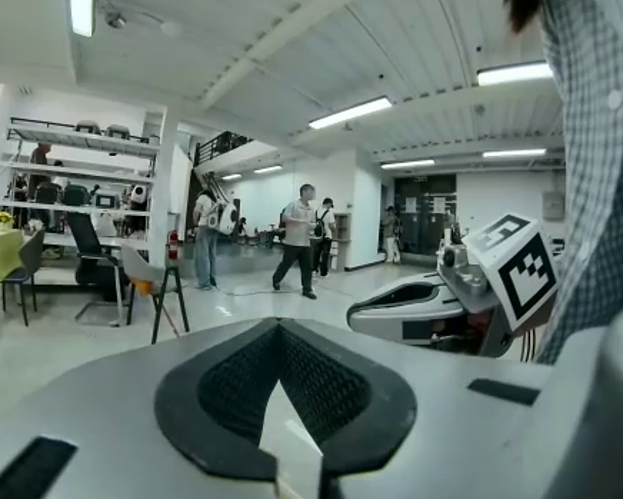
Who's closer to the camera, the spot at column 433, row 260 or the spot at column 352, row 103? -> spot at column 352, row 103
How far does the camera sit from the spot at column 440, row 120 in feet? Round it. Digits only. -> 10
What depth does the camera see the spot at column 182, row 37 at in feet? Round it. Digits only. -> 4
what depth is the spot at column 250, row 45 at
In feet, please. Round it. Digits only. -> 5
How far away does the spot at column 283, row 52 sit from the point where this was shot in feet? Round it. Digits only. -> 6
